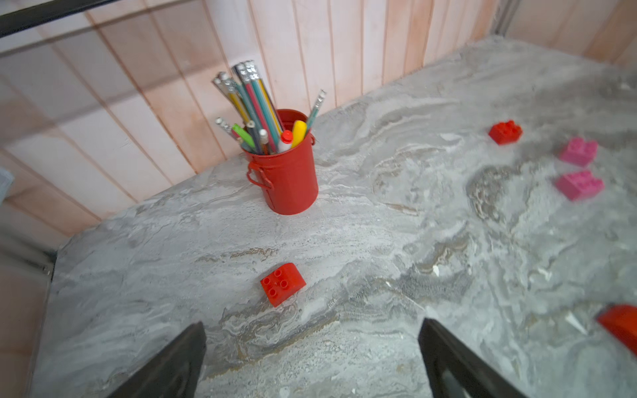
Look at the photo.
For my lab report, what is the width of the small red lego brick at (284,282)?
4.5 centimeters.
